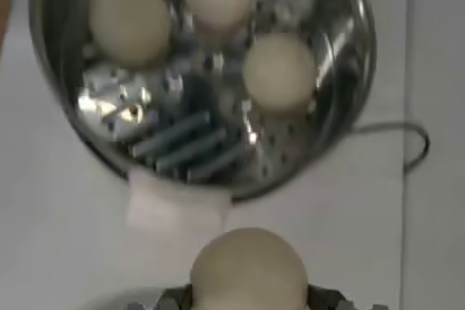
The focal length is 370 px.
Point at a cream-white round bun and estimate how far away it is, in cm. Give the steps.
Position in the image: (280, 65)
Edge pixels: (280, 33), (280, 112)
Apparent span = 112 - 33 = 79 px
Actual span ≈ 7.4 cm
Distance from the camera = focal length · actual span / apparent span = 370 · 7.4 / 79 = 34.7 cm
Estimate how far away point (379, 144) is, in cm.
56.8
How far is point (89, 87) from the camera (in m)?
0.353
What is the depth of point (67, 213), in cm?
47.2
